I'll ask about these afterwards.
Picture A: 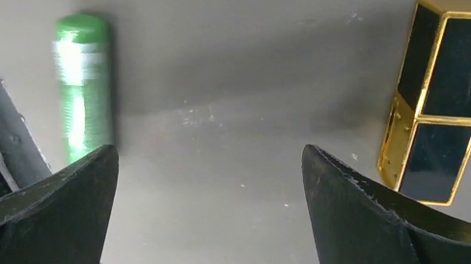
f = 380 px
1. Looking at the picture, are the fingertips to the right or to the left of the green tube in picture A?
right
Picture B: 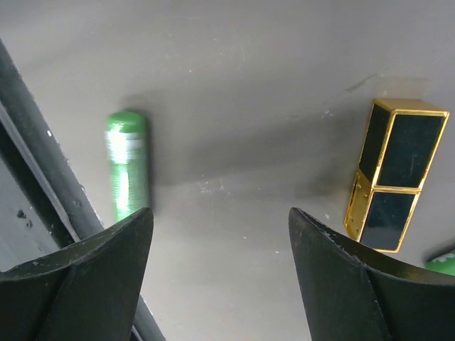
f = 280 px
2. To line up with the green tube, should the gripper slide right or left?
left
